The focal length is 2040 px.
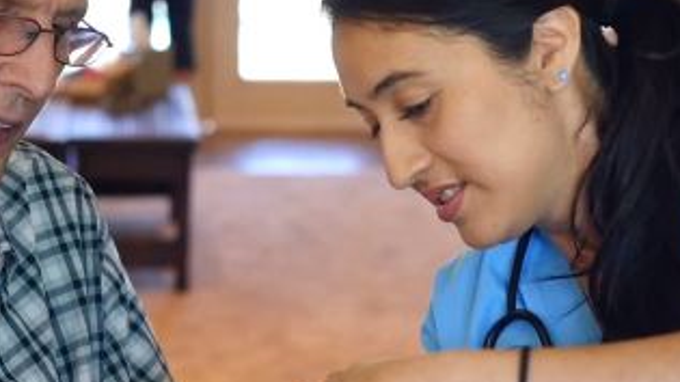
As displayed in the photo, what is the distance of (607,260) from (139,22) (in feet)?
20.2

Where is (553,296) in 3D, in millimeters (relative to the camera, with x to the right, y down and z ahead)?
(182, 90, 1733)

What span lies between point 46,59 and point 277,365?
342 centimetres

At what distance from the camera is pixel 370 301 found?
5745 millimetres

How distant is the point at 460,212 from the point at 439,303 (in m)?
0.22

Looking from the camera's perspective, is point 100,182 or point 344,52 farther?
point 100,182

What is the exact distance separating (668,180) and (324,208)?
18.1 feet

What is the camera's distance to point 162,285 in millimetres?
5982

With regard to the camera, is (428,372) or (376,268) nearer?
(428,372)

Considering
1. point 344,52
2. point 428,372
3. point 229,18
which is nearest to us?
point 428,372

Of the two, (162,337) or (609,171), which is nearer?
(609,171)

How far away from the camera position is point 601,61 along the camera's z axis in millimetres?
1659

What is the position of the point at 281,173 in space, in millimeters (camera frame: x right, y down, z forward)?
(-224, -66, 7859)

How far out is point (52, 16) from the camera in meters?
1.66

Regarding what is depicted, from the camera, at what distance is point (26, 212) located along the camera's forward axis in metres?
1.88

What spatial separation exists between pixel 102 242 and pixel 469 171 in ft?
1.63

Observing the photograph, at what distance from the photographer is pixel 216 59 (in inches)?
352

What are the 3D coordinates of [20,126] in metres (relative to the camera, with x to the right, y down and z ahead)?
(-0.26, -0.05, 1.70)

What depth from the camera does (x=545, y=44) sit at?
1585 mm

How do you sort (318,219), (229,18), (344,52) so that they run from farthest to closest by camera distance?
1. (229,18)
2. (318,219)
3. (344,52)

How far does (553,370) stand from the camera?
130 cm

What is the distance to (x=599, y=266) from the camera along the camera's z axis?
164 centimetres
